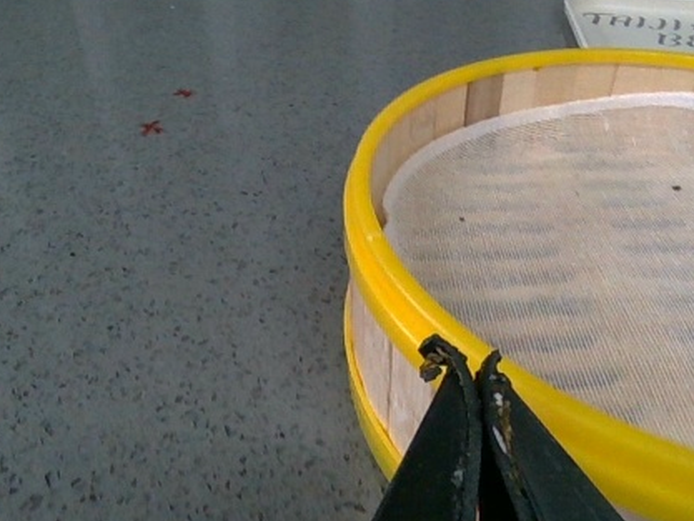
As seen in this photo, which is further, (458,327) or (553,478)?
(458,327)

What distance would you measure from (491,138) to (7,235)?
203 millimetres

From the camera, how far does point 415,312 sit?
140 millimetres

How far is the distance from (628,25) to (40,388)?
0.50 m

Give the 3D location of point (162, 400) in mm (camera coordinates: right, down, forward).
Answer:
(-56, 42, 208)

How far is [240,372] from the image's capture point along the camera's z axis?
217 mm

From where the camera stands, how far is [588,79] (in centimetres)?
27.2

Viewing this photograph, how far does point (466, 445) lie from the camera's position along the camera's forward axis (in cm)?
7.9

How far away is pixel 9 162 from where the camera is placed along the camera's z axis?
33.7 cm

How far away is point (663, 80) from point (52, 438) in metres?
0.26

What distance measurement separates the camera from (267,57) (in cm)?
47.0

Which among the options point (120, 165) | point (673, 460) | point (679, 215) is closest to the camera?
point (673, 460)

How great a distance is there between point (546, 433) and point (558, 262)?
0.468 feet

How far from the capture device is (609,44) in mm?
483

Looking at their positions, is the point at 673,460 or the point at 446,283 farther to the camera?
the point at 446,283

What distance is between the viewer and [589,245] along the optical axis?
0.729 feet

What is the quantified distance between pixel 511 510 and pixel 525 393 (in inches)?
1.91

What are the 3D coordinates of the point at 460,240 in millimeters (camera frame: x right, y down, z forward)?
(39, -7, 223)

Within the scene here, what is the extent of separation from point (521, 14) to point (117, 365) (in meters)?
0.49

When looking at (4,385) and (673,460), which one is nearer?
(673,460)

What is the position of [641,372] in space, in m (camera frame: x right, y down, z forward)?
(0.080, 0.030, 0.174)

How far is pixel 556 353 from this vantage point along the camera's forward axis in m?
0.18

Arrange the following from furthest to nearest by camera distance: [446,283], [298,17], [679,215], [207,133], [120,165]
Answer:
[298,17]
[207,133]
[120,165]
[679,215]
[446,283]
